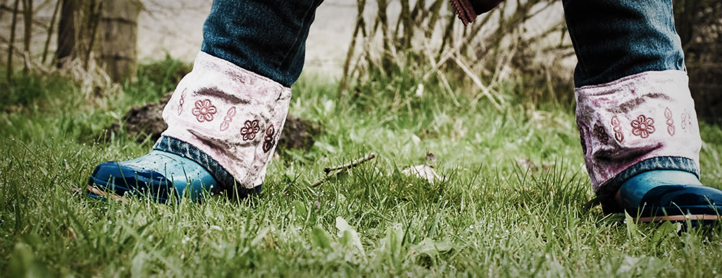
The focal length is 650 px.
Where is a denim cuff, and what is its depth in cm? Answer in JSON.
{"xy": [205, 163], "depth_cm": 70.5}
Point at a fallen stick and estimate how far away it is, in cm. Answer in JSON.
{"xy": [342, 168], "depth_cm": 85.5}
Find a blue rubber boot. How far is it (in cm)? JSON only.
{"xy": [151, 178], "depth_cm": 66.6}
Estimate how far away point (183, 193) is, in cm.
65.6
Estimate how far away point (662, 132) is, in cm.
71.5
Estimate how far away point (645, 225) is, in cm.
68.3
